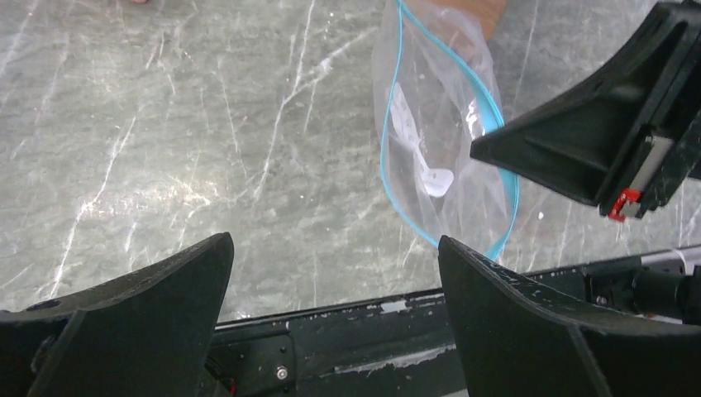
Given 60cm, is the point at (388, 92) nearer the camera than that? Reply YES or NO.
Answer:
YES
Give me the range from the camera to the point at (472, 192). Give it in cm.
Answer:
44
What is the depth value of the point at (140, 72) (cm)?
Answer:
34
what is distance of the point at (138, 131) to the camera
Give it in cm.
Answer:
33
Next, the distance between the point at (138, 131) and the point at (326, 354). Give it in cm.
Answer:
29
